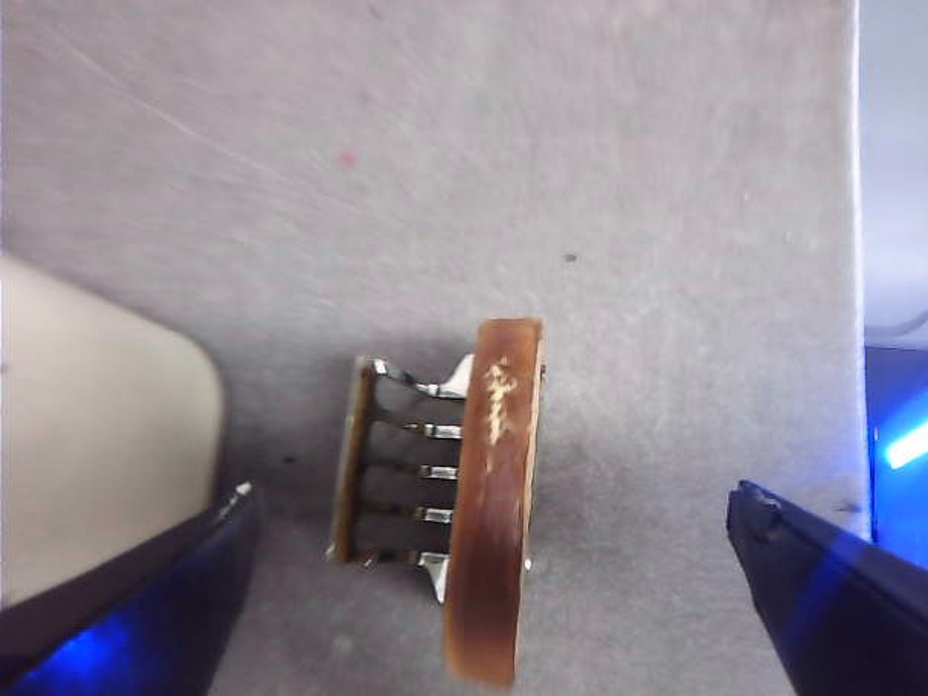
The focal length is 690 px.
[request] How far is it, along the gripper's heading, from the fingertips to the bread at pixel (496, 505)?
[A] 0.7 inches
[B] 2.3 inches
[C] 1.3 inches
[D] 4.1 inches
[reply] C
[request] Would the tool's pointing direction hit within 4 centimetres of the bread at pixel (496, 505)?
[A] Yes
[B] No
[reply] A
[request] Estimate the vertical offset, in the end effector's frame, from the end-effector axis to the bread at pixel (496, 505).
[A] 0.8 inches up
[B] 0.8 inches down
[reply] B
